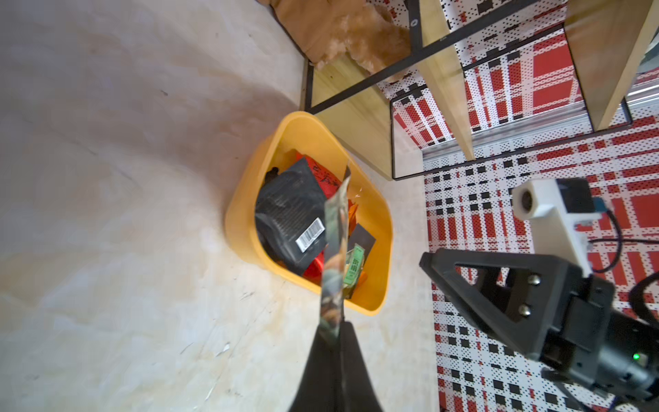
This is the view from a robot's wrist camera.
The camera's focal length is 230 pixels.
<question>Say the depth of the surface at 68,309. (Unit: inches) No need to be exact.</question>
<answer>6 in.</answer>
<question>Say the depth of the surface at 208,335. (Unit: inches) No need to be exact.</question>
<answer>8 in.</answer>
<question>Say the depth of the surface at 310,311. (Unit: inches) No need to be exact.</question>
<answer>12 in.</answer>
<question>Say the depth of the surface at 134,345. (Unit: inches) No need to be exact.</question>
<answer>6 in.</answer>
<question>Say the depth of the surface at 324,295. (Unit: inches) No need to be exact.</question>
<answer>3 in.</answer>
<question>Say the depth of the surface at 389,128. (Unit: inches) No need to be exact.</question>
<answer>22 in.</answer>
